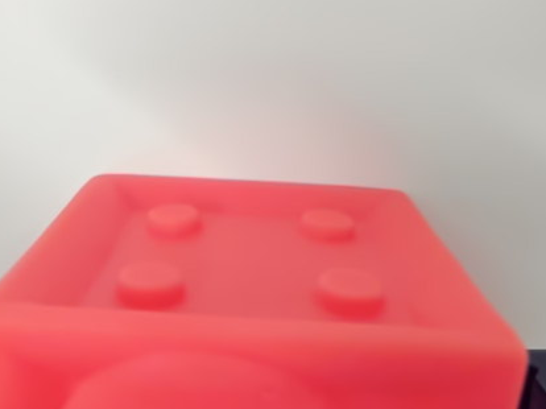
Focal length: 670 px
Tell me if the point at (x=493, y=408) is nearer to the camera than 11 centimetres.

yes

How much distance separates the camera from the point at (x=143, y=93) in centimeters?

That's 10.9 centimetres.

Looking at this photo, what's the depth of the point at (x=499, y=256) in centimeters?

Around 12.1 centimetres.

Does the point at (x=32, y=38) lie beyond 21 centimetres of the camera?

no

